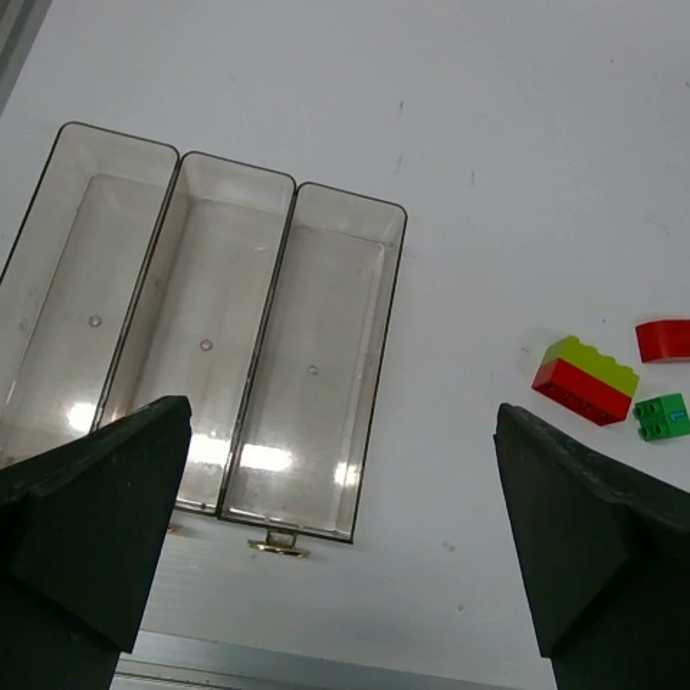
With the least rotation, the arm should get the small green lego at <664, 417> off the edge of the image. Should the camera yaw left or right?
left
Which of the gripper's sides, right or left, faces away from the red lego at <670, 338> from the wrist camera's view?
left
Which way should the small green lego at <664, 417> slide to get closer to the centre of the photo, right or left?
left
